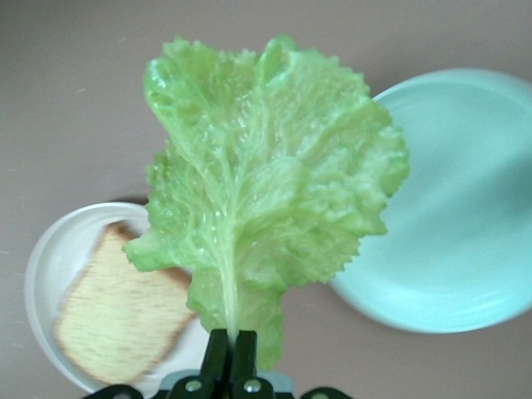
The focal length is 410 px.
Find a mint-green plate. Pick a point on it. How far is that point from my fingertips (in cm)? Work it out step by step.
Where the fingertips would meet: at (235, 355), depth: about 16.4 cm
Mint-green plate: at (490, 219), depth: about 32.3 cm
Ahead = object depth - fingertip depth = 32.3 - 16.4 = 15.9 cm
Right of the fingertips: about 19.1 cm
Down from the fingertips: about -4.9 cm
Total distance = sqrt(ahead^2 + right^2 + down^2) = sqrt(15.9^2 + 19.1^2 + (-4.9)^2) = 25.3 cm
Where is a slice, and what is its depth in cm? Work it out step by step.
Pixel: (124, 318)
Edge pixels: (77, 279), (175, 344)
Apparent size = sqrt((175 - 77)^2 + (344 - 279)^2) = 118 px
Actual size: about 10.9 cm
Distance = focal length * actual size / apparent size = 410 * 10.9 / 118 = 37.9 cm
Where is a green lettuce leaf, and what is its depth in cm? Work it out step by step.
Pixel: (283, 161)
Edge pixels: (145, 85), (350, 258)
Apparent size = sqrt((350 - 145)^2 + (258 - 85)^2) = 268 px
Actual size: about 10.0 cm
Distance = focal length * actual size / apparent size = 410 * 10.0 / 268 = 15.3 cm
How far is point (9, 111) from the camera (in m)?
0.39
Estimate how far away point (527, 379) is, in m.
0.34
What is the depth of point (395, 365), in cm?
36.4
